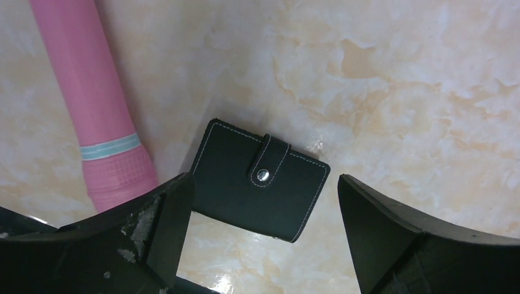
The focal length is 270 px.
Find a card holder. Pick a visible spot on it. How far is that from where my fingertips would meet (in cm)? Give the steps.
Where the fingertips would meet: at (264, 181), depth ≈ 14.9 cm
Card holder: at (260, 180), depth ≈ 20.5 cm
Forward = object depth - fingertip depth = 20.5 - 14.9 = 5.6 cm
Right of the fingertips ≈ -0.3 cm
Down from the fingertips ≈ 0.7 cm
Total distance = √(forward² + right² + down²) = √(5.6² + (-0.3)² + 0.7²) = 5.7 cm
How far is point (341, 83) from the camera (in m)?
0.21
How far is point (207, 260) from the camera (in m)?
0.24
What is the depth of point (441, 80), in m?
0.23
